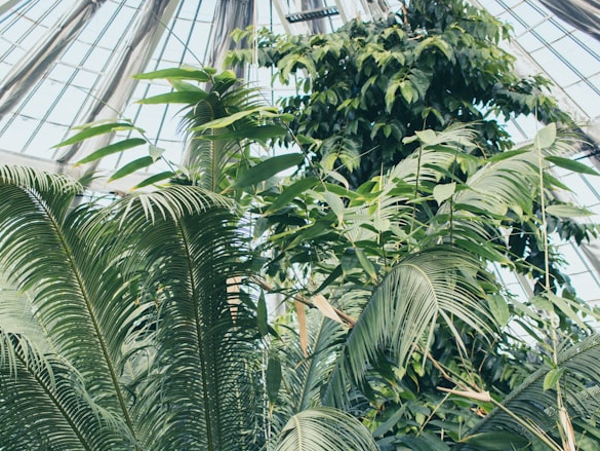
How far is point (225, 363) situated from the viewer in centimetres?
405

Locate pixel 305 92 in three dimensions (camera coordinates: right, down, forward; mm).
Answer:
(41, -1151, 7352)

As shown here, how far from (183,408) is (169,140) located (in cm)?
1106

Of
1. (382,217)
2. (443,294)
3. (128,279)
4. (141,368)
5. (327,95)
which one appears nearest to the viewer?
(443,294)

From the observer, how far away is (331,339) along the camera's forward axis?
13.3 feet

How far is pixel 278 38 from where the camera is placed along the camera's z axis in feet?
23.6

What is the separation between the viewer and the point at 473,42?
670 cm

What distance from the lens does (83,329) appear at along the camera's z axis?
13.5 feet

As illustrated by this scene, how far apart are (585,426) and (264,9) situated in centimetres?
1064

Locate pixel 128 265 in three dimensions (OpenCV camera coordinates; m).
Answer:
(-0.74, 0.17, 3.58)

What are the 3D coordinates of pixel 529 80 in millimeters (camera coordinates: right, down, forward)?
(2041, -1282, 7585)

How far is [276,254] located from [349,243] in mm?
434

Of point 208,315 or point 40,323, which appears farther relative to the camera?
point 40,323

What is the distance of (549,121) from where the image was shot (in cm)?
691

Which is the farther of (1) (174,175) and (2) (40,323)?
(2) (40,323)

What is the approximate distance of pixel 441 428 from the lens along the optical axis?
12.9 ft

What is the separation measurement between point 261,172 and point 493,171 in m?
1.01

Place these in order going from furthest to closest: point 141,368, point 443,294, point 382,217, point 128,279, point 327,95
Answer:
point 327,95 → point 141,368 → point 128,279 → point 382,217 → point 443,294

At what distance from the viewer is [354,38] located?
714 centimetres

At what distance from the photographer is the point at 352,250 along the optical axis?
341 centimetres

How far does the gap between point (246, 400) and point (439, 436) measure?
1016 millimetres

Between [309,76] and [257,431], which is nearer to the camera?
[257,431]

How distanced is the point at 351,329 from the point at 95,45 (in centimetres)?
1082
